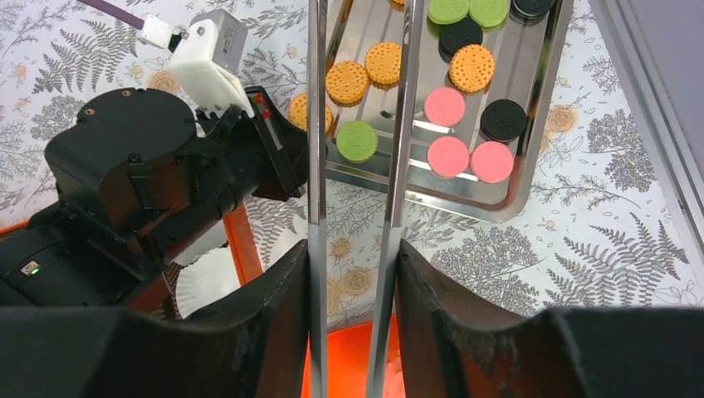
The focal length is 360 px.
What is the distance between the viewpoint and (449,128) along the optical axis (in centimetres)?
39.5

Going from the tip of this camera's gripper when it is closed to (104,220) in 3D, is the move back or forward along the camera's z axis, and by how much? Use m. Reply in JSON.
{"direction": "forward", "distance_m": 0.041}

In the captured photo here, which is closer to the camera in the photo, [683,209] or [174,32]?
[174,32]

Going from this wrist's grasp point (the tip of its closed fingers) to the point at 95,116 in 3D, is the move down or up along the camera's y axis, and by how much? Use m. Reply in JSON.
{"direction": "up", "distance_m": 0.063}

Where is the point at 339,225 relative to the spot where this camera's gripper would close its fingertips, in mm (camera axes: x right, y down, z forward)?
(-16, 6, 242)

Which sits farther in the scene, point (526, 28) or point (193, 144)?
point (526, 28)

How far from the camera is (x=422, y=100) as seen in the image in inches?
15.78

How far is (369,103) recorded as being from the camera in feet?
1.334

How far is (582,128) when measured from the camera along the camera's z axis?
38.4cm

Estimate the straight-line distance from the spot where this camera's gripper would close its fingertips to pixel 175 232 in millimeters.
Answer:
150

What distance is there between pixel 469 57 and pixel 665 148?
0.745ft

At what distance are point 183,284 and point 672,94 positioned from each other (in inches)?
22.44

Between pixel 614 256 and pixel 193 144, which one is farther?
pixel 614 256

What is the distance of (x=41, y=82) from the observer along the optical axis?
446 millimetres

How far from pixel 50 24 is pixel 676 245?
0.774m

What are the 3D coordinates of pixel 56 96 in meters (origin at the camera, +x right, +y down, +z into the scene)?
(-0.373, -0.133, 0.442)

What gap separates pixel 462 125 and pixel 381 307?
31.3cm

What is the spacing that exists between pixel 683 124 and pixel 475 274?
273 mm

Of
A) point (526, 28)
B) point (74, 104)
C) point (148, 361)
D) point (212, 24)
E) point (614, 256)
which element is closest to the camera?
point (148, 361)

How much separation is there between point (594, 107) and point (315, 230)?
395 millimetres

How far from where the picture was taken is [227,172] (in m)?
0.265

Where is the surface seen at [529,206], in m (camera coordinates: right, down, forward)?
(0.184, 0.004, 0.378)

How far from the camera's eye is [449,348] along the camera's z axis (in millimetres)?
60

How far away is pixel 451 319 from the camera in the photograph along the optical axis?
67mm

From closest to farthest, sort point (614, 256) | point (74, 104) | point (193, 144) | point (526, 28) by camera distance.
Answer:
1. point (193, 144)
2. point (614, 256)
3. point (526, 28)
4. point (74, 104)

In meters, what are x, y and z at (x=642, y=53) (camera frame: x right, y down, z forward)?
(0.315, -0.164, 0.388)

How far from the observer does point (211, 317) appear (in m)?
0.071
